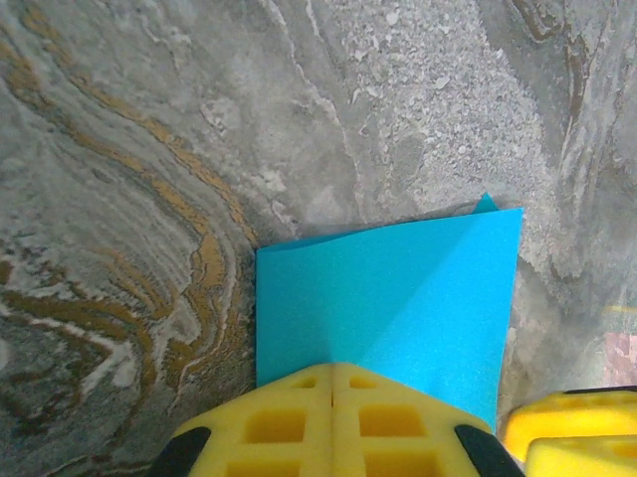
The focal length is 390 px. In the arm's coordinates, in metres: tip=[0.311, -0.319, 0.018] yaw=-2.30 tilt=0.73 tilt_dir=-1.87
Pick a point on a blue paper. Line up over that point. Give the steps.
Blue paper: pixel (388, 298)
Where the gripper would land: (323, 382)
Offset right in the picture ≈ 0.019 m
Offset up in the picture ≈ 0.018 m
Picture right, in the arm's axes = (cos(yaw), sin(yaw)) = (cos(-2.30), sin(-2.30)) = (-0.666, -0.746)
Picture up, in the arm's axes = (-sin(yaw), cos(yaw)) = (0.746, -0.666)
Move = offset right × picture right + offset up × picture up = 0.019 × (-0.666, -0.746) + 0.018 × (0.746, -0.666) = (0.001, -0.026) m
Target = tip + move = (0.311, -0.319) + (0.001, -0.026) = (0.312, -0.345) m
Distance to move = √(0.001² + (-0.026)²) = 0.026 m
Lined up before moving (within 0.02 m)? 0.026 ≥ 0.02, so no
